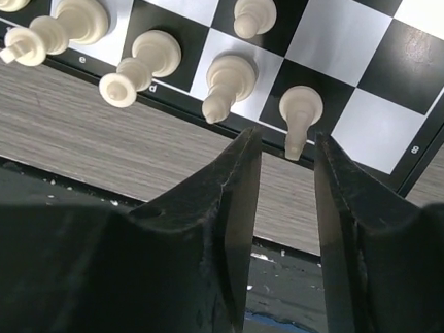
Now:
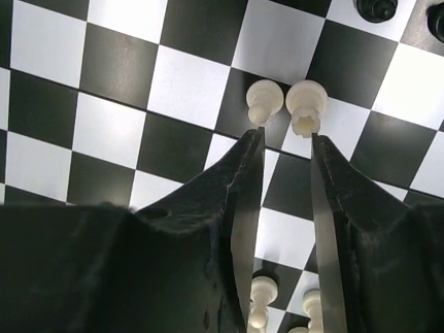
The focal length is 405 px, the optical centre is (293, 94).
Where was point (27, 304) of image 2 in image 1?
on the gripper
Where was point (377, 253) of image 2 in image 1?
on the gripper
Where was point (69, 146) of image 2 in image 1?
out of view
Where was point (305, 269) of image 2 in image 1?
out of view
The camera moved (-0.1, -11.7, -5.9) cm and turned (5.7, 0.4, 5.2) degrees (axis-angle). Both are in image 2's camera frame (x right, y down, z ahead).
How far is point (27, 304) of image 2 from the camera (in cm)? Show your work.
In image 1: it moves with the camera, so can't triangulate
Depth ≈ 2.9 cm
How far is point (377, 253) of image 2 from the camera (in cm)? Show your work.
In image 1: it moves with the camera, so can't triangulate
Depth ≈ 4.6 cm
